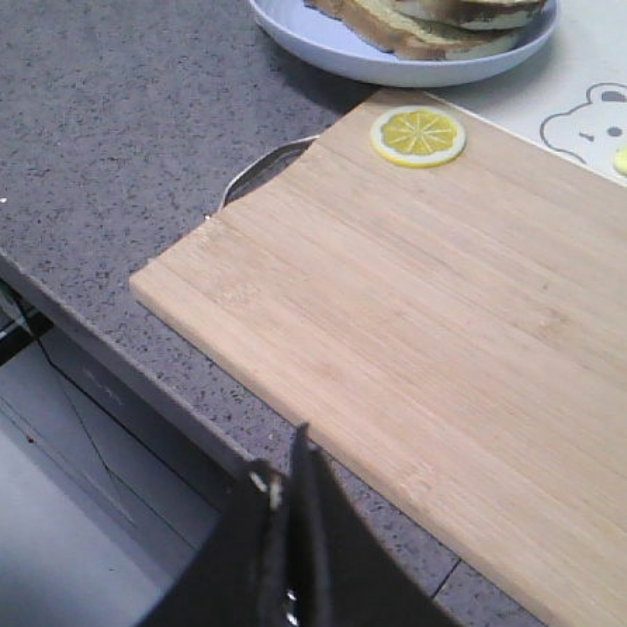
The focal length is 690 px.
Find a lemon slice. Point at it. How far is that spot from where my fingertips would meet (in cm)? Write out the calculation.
Where the fingertips would meet: at (291, 511), depth ≈ 11.7 cm
Lemon slice: at (416, 137), depth ≈ 43.3 cm
Ahead = object depth - fingertip depth = 43.3 - 11.7 = 31.6 cm
Right of the fingertips ≈ 8.6 cm
Down from the fingertips ≈ -14.7 cm
Straight-line distance = √(ahead² + right² + down²) = √(31.6² + 8.6² + (-14.7)²) = 35.9 cm
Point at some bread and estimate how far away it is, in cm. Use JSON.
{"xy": [414, 38], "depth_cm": 46.4}
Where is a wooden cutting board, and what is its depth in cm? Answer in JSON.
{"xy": [492, 326], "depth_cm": 34.7}
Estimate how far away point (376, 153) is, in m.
0.429
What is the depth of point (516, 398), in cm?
32.2
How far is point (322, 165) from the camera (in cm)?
42.6
